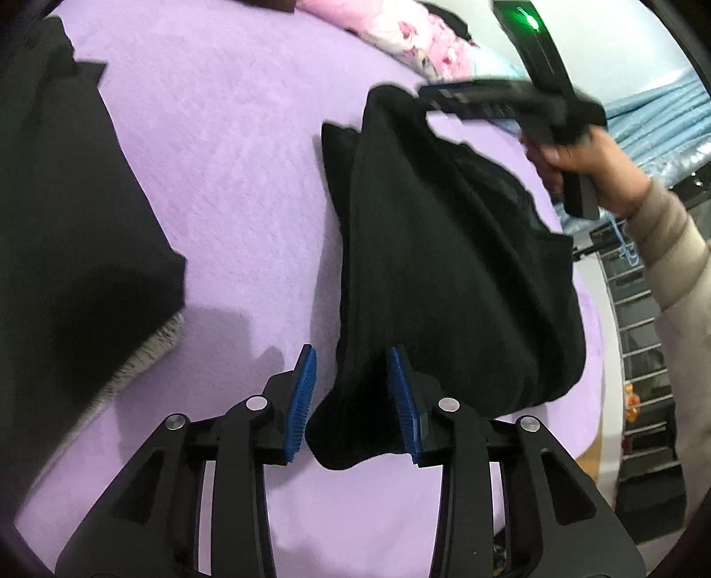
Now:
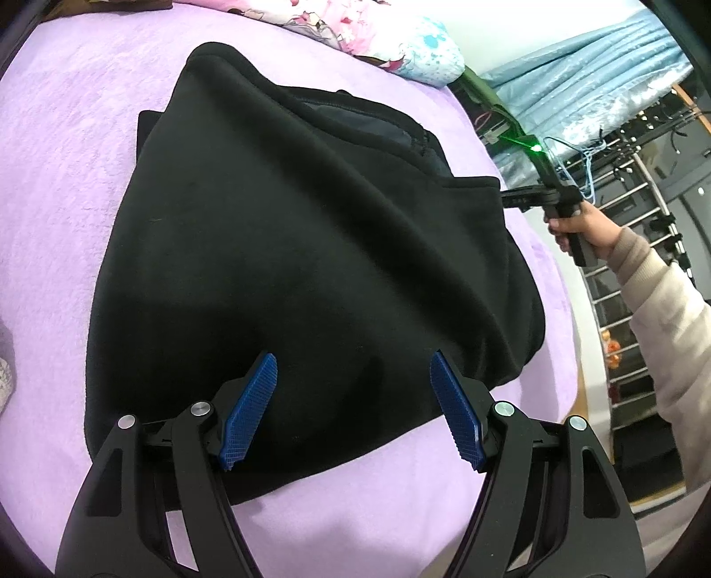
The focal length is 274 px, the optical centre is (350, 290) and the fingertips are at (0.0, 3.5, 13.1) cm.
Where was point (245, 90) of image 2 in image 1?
[424, 137]
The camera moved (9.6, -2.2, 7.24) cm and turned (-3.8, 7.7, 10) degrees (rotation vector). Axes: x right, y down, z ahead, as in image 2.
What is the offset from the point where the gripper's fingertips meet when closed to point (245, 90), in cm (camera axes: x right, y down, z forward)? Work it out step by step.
Same point in image 1: (424, 137)
Lens distortion: too large to triangulate
Depth: about 14.1 cm
Right of the camera: about -7.3 cm
Down from the camera: about -13.9 cm
Offset = (right, down, depth) - fingertips = (-7.3, -13.9, 14.1) - (0.0, 3.5, 13.1) = (-7.3, -17.4, 1.0) cm
Would the fingertips close on that exact spot? no
